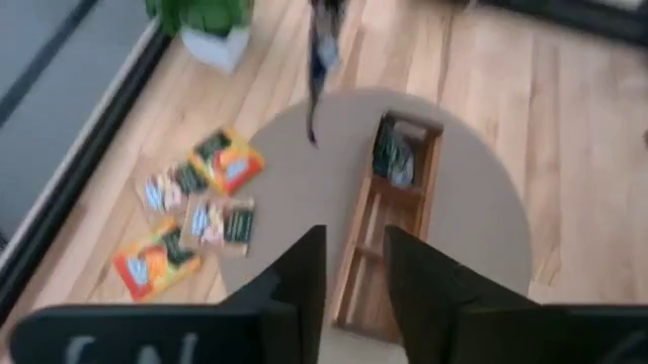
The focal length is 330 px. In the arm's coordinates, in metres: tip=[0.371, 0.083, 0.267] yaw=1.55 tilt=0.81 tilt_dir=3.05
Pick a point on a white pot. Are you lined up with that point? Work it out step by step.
White pot: at (219, 50)
Going straight down, the gripper lands at: (318, 313)
Error right in the picture: about -0.130 m
Error up in the picture: about 0.297 m
Picture right, in the arm's axes = (cos(yaw), sin(yaw)) = (cos(1.55), sin(1.55)) = (0.021, 1.000)
Picture up, in the arm's axes = (-sin(yaw), cos(yaw)) = (-1.000, 0.021)
Move = error right * picture right + error up * picture up = -0.130 * (0.021, 1.000) + 0.297 * (-1.000, 0.021) = (-0.300, -0.124) m
Target = tip + move = (0.371, 0.083) + (-0.300, -0.124) = (0.071, -0.041) m
Distance to move = sqrt((-0.300)^2 + (-0.124)^2) = 0.325 m
Lined up (within 0.02 m)? 0.325 >= 0.02, so no
